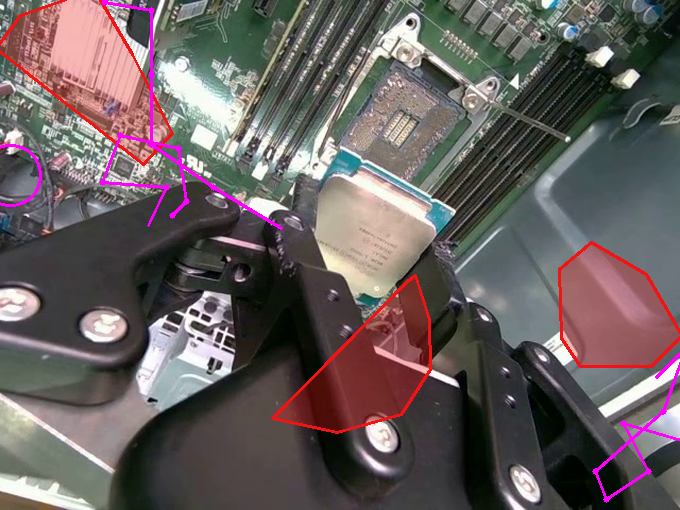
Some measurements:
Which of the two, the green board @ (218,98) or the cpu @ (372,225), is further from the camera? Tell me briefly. The more distant is the green board.
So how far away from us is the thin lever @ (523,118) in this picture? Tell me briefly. About 23.8 centimetres.
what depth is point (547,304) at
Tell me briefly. It's about 21.1 centimetres away.
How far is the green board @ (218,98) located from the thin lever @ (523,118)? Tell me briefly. Roughly 17.4 centimetres.
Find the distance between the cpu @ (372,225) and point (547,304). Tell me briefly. About 12.1 centimetres, straight-line.
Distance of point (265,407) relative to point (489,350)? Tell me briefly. roughly 5.8 centimetres
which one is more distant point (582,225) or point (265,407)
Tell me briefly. That would be point (582,225).
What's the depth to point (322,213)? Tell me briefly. Somewhere near 14.1 centimetres.
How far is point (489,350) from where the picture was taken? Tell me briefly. About 9.9 centimetres from the camera.
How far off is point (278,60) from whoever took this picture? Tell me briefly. Approximately 22.5 centimetres.
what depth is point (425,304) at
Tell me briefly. The depth is 13.9 centimetres.
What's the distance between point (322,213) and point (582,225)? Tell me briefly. The distance is about 15.5 centimetres.
